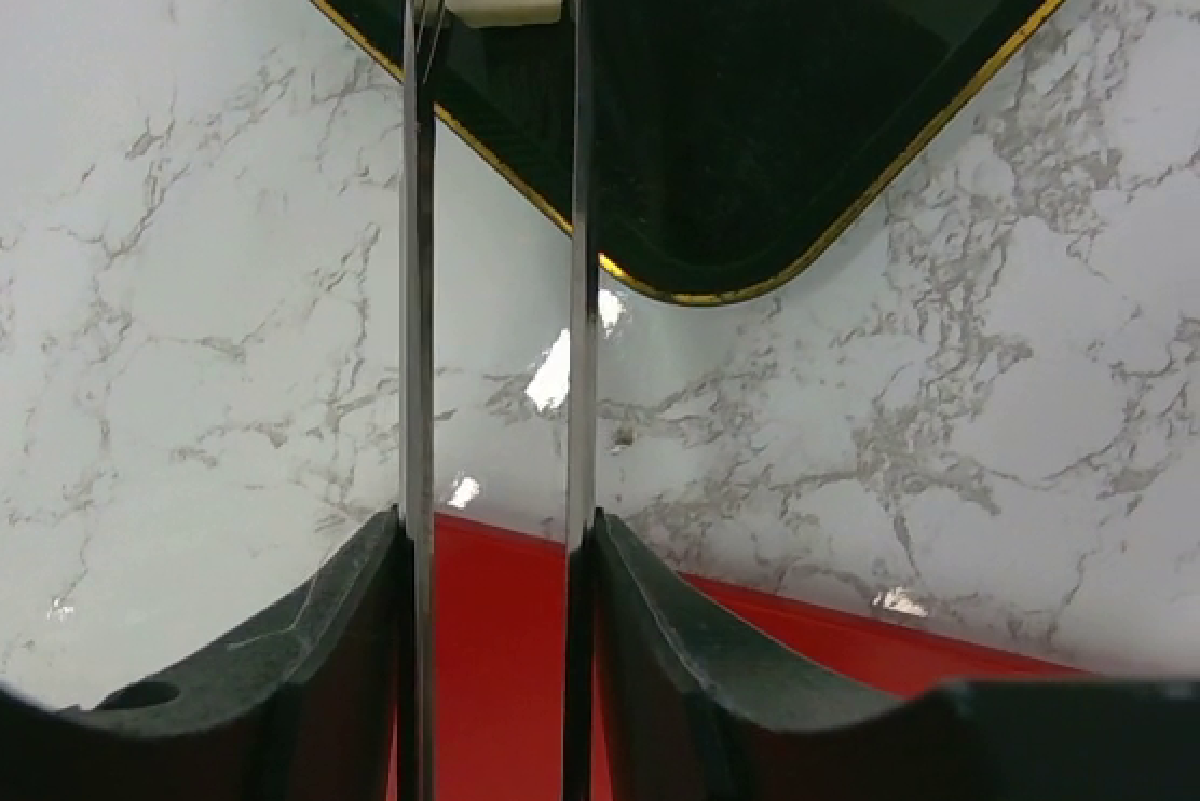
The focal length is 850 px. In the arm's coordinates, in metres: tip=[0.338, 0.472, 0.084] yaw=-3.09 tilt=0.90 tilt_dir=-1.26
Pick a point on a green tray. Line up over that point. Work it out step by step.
Green tray: at (791, 42)
Where the gripper would land: (578, 495)
Error right in the picture: about 0.052 m
Error up in the picture: about 0.105 m
Picture right, in the arm's axes = (cos(yaw), sin(yaw)) = (cos(-3.09), sin(-3.09)) = (-0.999, -0.052)
Picture up, in the arm's axes = (-sin(yaw), cos(yaw)) = (0.052, -0.999)
Move = error right * picture right + error up * picture up = 0.052 * (-0.999, -0.052) + 0.105 * (0.052, -0.999) = (-0.046, -0.108) m
Target = tip + move = (0.338, 0.472) + (-0.046, -0.108) = (0.292, 0.364) m
Length of the move = sqrt((-0.046)^2 + (-0.108)^2) = 0.117 m
Lined up already (within 0.02 m)? 0.117 >= 0.02, so no
